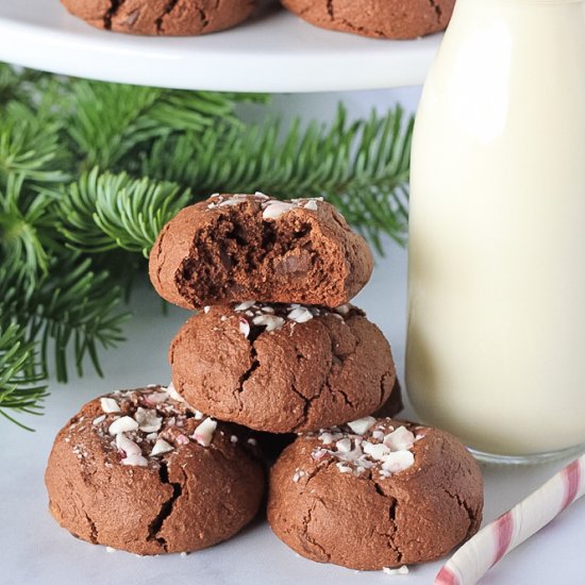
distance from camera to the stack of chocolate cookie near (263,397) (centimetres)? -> 40.9 cm
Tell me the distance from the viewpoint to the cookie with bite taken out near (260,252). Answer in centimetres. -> 41.6 cm
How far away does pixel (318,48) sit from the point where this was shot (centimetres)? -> 45.2 cm
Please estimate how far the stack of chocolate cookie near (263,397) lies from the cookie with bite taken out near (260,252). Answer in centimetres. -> 3.5 cm
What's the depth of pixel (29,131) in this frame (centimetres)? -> 53.6 cm
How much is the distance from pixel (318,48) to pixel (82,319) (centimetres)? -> 11.6 cm
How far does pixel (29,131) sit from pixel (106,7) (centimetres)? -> 9.0 cm
